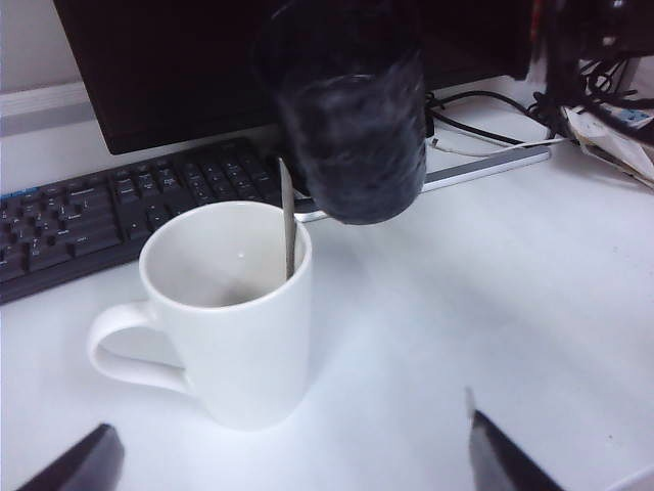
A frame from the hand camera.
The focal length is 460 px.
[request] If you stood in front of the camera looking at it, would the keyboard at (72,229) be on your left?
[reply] no
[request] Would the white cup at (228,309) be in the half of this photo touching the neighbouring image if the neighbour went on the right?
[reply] no
